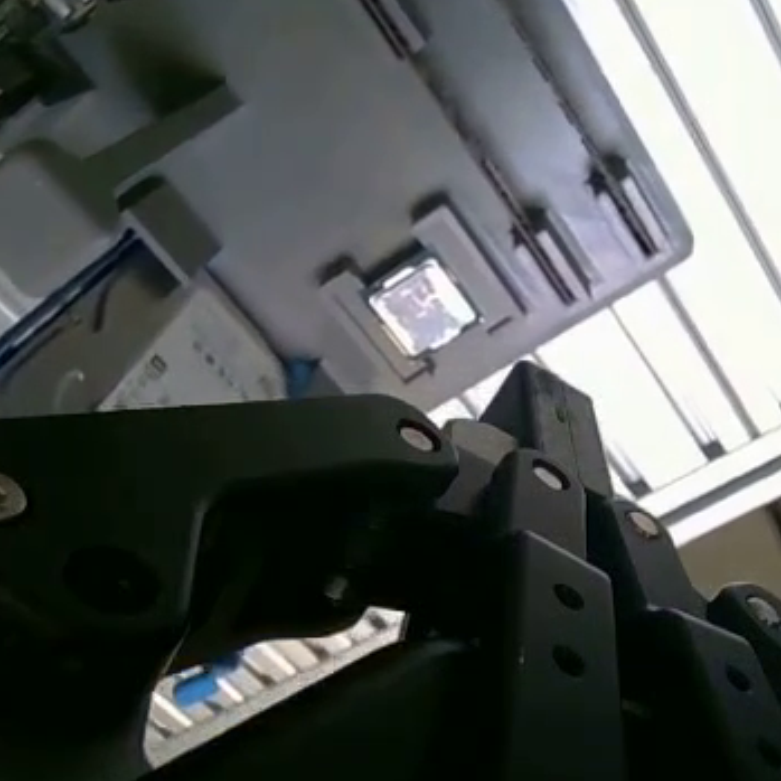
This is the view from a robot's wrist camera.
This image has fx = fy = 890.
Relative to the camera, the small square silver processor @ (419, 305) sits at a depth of 13.9 inches.
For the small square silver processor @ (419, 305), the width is 1.4 inches.
